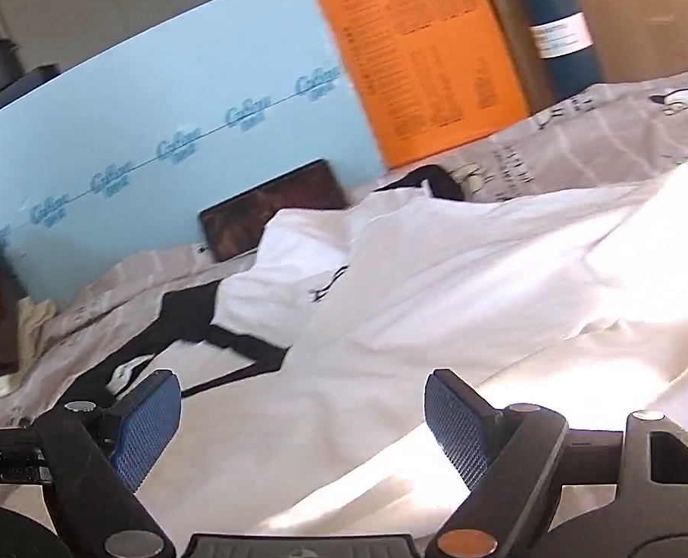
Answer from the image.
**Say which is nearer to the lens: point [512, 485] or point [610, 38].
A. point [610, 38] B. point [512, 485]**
B

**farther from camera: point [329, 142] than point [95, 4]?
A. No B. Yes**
A

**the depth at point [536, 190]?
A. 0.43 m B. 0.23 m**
A

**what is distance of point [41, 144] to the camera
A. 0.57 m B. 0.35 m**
A

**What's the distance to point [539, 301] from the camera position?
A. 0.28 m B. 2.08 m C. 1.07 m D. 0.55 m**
A

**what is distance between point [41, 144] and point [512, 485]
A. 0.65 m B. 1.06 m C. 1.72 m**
A

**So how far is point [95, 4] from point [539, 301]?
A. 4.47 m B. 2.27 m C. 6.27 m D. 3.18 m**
A

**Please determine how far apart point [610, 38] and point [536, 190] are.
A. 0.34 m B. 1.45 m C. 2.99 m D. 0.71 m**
A

